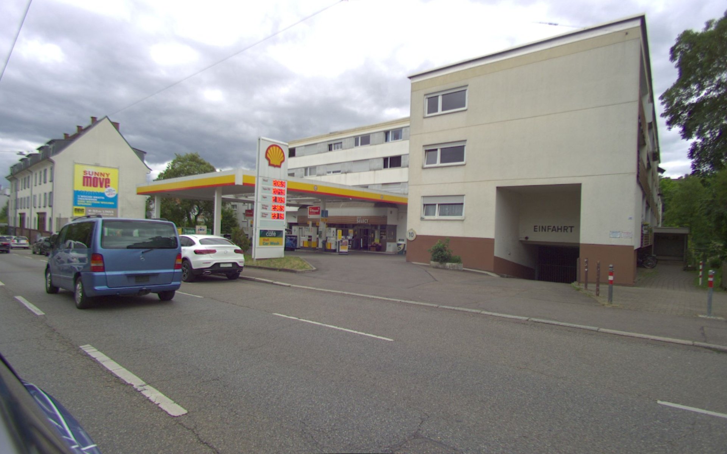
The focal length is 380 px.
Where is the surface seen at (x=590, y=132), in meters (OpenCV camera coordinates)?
(9.46, -3.69, 15.38)

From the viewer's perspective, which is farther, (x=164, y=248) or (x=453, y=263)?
(x=453, y=263)

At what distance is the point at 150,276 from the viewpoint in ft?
23.6

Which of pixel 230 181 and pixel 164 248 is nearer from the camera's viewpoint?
pixel 164 248

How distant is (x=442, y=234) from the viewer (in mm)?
19391

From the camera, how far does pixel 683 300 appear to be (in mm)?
9890

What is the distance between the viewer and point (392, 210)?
120 ft

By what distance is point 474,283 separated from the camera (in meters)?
12.4

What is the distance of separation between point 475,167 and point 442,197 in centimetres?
222

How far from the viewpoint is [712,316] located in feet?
23.7

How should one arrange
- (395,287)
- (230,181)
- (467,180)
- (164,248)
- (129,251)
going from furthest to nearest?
(230,181)
(467,180)
(395,287)
(164,248)
(129,251)

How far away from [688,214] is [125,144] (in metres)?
88.2

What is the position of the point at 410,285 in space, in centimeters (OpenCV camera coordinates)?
(171, 189, 1231)

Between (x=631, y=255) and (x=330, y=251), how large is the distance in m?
20.5

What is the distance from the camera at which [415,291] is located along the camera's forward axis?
36.8 feet

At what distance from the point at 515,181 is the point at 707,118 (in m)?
14.5

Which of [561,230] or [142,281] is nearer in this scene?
[142,281]

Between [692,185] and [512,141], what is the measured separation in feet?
217

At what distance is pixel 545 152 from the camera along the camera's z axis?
645 inches

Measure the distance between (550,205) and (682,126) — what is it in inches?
575

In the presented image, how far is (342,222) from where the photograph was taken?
39628 millimetres

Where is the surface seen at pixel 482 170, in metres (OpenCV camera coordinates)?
(5.98, -2.60, 18.16)

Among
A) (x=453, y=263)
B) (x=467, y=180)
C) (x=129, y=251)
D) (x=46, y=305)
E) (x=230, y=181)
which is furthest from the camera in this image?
(x=230, y=181)
